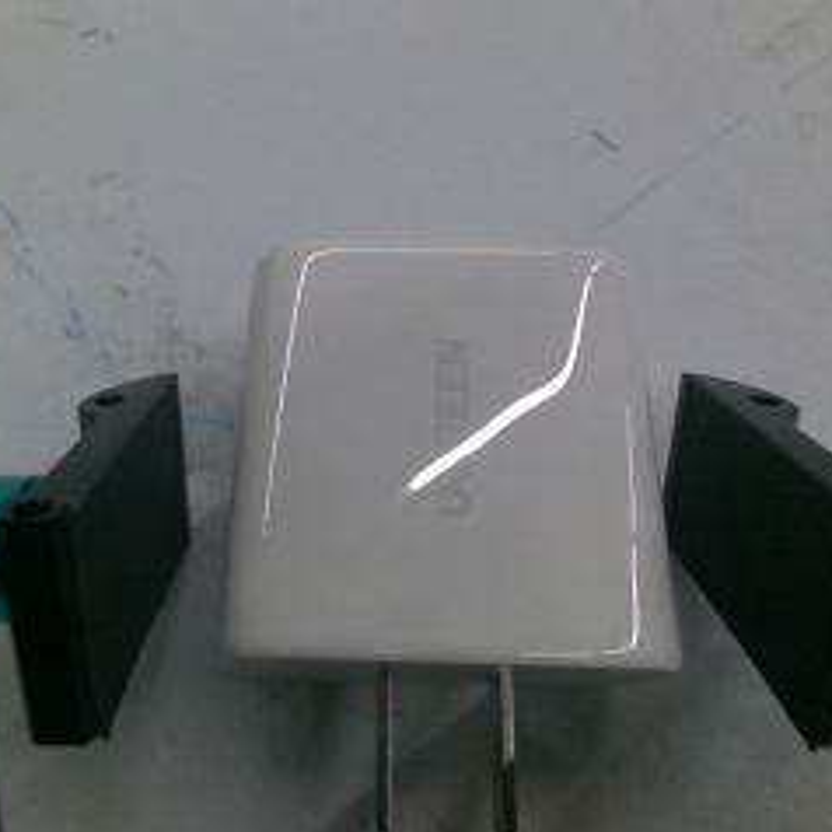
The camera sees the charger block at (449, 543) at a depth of 78 millimeters.
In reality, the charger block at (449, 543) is 43 millimeters wide.
